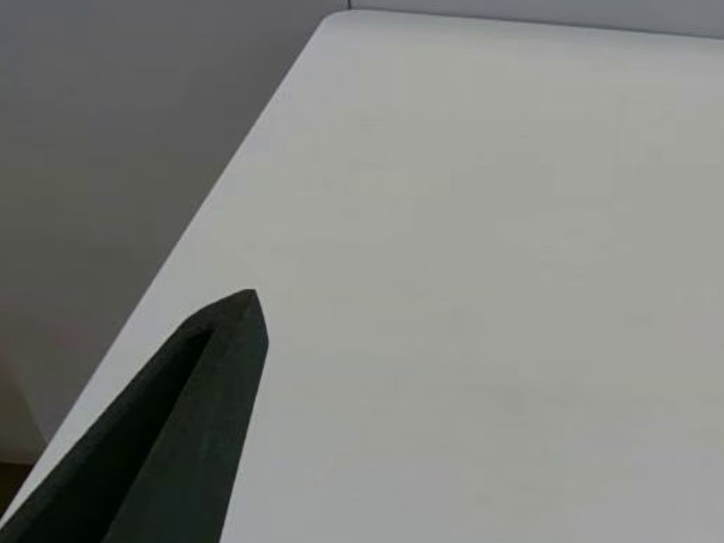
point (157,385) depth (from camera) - 10 centimeters
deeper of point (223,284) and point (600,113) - Point (600,113)
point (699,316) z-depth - 43 centimeters
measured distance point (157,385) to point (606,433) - 31 centimeters
